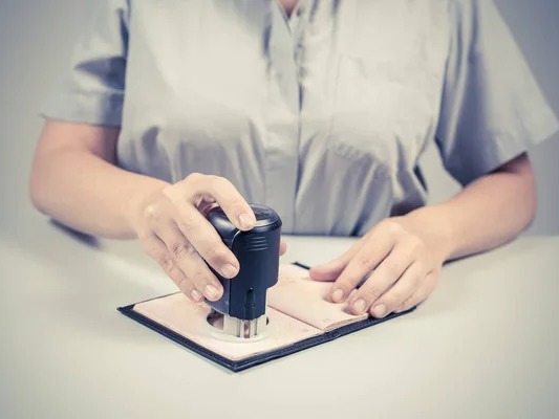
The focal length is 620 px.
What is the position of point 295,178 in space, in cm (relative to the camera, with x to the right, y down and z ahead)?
(2, -5, 96)

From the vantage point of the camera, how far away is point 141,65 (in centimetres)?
92

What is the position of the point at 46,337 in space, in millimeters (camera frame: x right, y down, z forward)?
(-218, 120, 583)

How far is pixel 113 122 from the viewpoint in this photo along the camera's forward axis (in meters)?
0.99

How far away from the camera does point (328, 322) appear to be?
62cm

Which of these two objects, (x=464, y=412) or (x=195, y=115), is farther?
(x=195, y=115)

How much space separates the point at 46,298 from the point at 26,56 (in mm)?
774

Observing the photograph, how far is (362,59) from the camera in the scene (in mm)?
931

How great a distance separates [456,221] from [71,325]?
1.71 ft

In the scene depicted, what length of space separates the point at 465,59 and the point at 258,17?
33 centimetres

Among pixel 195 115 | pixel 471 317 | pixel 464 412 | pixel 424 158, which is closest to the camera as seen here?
pixel 464 412

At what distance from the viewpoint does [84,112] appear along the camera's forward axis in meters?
0.97

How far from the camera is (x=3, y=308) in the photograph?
2.12 ft

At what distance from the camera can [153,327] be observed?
60 cm

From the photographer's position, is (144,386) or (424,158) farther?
(424,158)

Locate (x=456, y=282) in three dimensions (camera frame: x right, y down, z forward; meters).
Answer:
(0.22, 0.09, 0.79)

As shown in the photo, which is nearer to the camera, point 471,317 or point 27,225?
point 471,317

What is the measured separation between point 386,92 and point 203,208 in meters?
0.43

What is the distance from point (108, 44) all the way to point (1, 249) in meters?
0.35

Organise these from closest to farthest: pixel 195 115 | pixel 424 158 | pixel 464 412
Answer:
pixel 464 412 < pixel 195 115 < pixel 424 158

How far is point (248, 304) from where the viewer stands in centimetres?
56

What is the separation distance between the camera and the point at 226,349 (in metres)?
0.56

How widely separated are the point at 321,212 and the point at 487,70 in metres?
0.34
